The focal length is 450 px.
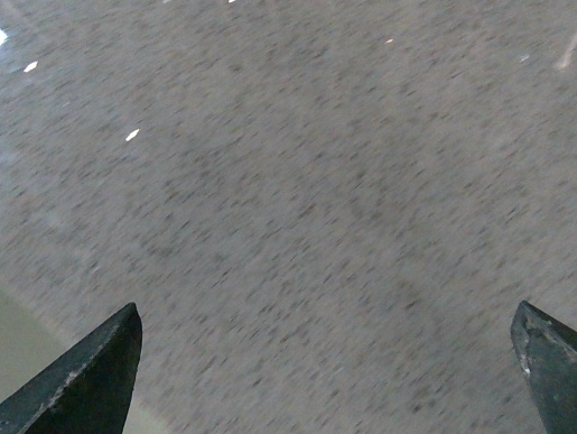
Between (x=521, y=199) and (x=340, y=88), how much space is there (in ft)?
0.358

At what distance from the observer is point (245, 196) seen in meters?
0.235

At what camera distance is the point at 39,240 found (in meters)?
0.242

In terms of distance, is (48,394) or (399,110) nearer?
(48,394)

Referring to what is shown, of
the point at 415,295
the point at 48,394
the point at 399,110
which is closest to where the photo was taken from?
the point at 48,394

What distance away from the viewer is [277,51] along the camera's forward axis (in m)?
0.262

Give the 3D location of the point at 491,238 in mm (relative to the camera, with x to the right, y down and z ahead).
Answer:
(95, 10, 212)

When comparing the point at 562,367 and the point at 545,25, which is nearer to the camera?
the point at 562,367

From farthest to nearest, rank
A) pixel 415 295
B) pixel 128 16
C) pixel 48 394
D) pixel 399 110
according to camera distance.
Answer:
pixel 128 16 → pixel 399 110 → pixel 415 295 → pixel 48 394

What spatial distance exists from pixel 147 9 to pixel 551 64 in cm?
24.0

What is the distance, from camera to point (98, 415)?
3.10 inches

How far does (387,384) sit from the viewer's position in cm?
19.8

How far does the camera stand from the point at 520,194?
0.217 meters

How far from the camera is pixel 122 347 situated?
0.284 feet

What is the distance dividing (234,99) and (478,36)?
139 millimetres

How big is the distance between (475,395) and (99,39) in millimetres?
290

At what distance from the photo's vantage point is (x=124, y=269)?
230mm

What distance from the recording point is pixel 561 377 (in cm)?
8.4

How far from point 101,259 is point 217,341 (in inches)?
3.06

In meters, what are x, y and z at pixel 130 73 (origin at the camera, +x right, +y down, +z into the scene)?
(-0.096, -0.087, 0.270)

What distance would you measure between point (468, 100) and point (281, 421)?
185 millimetres

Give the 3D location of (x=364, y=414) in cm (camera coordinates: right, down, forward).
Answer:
(3.3, 8.7, 19.5)

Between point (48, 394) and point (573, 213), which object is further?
point (573, 213)
